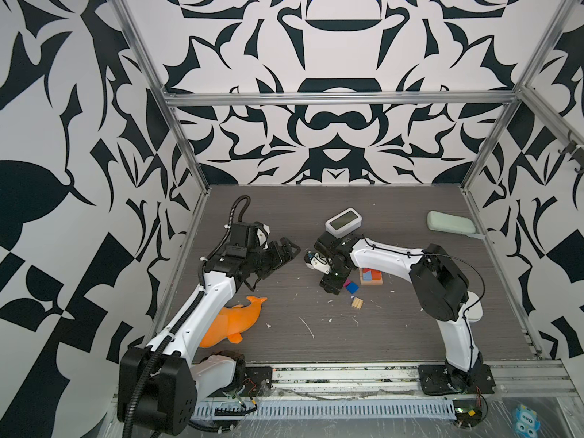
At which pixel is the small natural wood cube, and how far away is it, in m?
(357, 303), 0.883 m
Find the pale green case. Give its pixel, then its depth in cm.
(443, 221), 108.3 cm
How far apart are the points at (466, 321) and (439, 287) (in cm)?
12.1
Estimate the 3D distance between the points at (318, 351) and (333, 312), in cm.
12.2
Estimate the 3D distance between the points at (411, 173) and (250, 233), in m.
0.84
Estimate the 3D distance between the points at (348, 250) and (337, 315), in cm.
30.3
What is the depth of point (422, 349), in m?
0.81
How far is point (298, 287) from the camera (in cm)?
94.6
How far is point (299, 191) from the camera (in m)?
1.28
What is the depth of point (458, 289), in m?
0.55
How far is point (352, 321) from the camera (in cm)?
86.3
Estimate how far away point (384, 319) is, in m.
0.86
